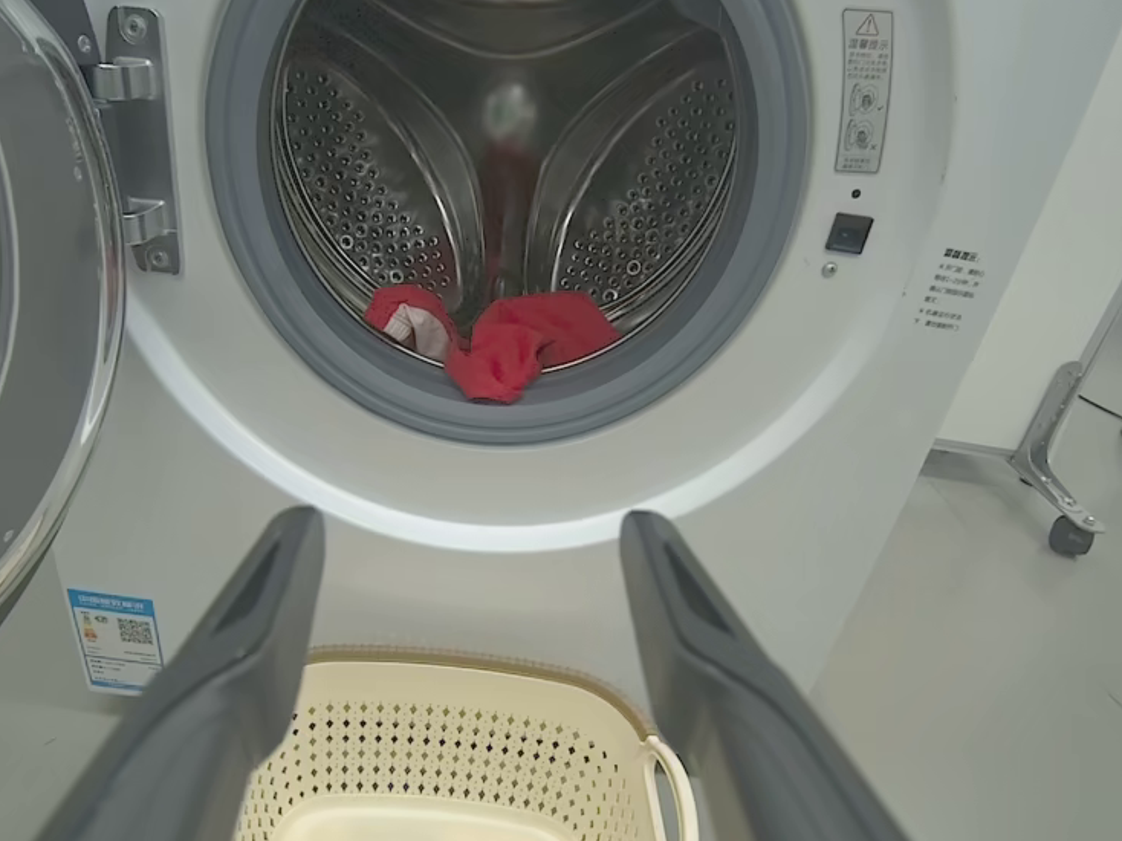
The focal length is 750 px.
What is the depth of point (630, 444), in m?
0.49
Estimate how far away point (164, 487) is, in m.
0.50
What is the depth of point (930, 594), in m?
0.95
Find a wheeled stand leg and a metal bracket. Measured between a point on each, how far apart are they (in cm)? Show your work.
Wheeled stand leg: at (1072, 534), depth ≈ 105.3 cm
Metal bracket: at (127, 80), depth ≈ 37.6 cm
Gap in the image plane ≈ 106.5 cm
Depth gap = 105.3 - 37.6 = 67.7 cm
Total distance = √(gap in the image plane² + depth gap²) = √(106.5² + 67.7²) = 126.2 cm
